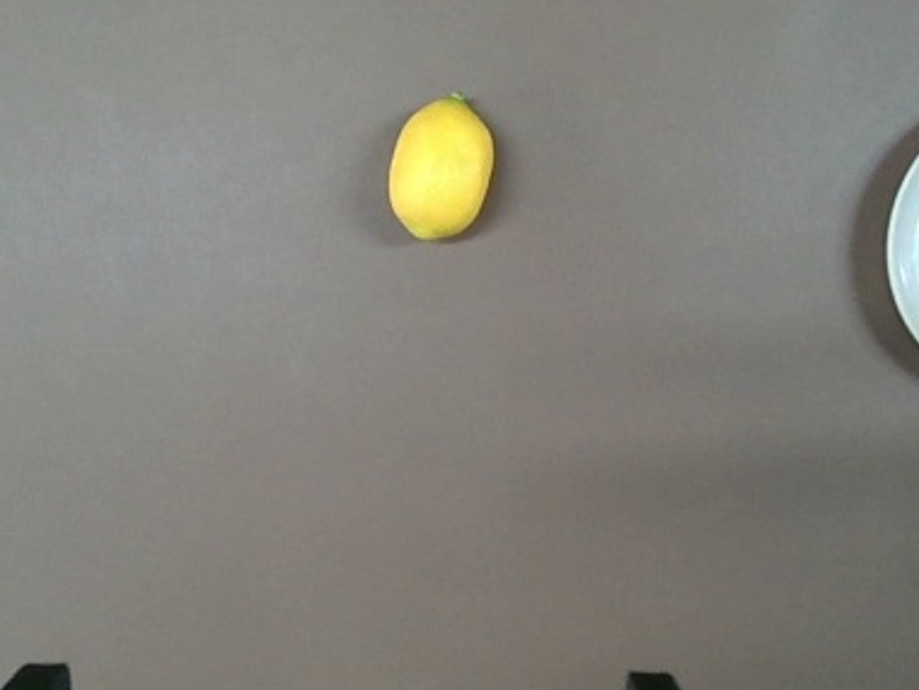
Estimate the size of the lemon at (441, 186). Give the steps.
Real span ≈ 8.4 cm
Edges: (441, 100), (441, 238)
Apparent span = 238 - 100 = 138 px
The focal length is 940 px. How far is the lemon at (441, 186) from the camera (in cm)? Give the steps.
Depth = focal length · real span / apparent span = 940 · 8.4 / 138 = 57.2 cm
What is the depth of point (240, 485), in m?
0.646
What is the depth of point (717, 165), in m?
0.613
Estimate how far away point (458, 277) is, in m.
0.626
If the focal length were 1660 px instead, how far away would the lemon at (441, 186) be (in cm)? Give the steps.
Depth = focal length · real span / apparent span = 1660 · 8.4 / 138 = 101.0 cm
